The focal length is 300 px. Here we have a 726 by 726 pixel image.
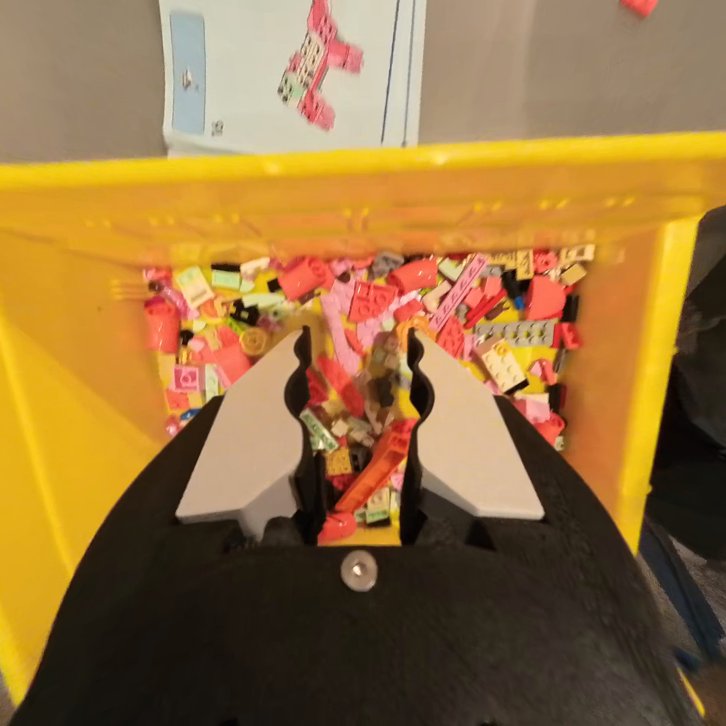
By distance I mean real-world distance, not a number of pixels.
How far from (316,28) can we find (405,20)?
4.6 cm

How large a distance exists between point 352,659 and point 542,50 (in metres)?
0.256

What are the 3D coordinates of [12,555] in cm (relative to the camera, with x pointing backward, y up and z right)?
(-11.9, -7.5, -13.7)

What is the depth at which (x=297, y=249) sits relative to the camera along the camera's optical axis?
155 mm

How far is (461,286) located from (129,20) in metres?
0.223

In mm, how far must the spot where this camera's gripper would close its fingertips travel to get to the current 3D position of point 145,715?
132

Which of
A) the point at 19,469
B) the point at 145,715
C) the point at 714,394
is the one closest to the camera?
the point at 145,715

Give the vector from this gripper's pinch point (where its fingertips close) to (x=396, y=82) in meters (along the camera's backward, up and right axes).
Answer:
(-0.012, 0.136, 0.018)

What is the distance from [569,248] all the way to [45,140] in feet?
0.978

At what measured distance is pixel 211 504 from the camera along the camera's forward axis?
0.064 metres

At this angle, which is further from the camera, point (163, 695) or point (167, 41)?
point (167, 41)

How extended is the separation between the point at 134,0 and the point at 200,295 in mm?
149

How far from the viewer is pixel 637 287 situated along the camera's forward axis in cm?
14.7

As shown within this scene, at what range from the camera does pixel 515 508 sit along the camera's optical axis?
0.063 m

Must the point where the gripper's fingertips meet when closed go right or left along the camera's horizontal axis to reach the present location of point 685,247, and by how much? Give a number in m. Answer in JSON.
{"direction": "right", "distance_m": 0.142}

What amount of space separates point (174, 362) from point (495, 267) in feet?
0.664

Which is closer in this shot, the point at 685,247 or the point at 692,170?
the point at 692,170

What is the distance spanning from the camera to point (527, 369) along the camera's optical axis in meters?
0.195

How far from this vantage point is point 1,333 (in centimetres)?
11.6

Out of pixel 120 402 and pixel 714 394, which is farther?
pixel 714 394

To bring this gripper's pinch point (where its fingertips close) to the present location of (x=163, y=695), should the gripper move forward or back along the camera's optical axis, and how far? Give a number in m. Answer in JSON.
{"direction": "back", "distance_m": 0.114}

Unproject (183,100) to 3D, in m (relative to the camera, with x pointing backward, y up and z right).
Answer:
(-0.164, 0.142, -0.097)

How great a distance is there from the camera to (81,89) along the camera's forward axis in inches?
6.50

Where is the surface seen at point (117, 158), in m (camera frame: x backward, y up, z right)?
(-0.172, 0.116, -0.139)

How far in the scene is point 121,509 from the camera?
0.206ft

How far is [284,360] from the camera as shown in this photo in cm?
10.9

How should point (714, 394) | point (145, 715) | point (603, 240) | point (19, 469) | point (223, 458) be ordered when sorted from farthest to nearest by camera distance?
point (714, 394), point (603, 240), point (19, 469), point (223, 458), point (145, 715)
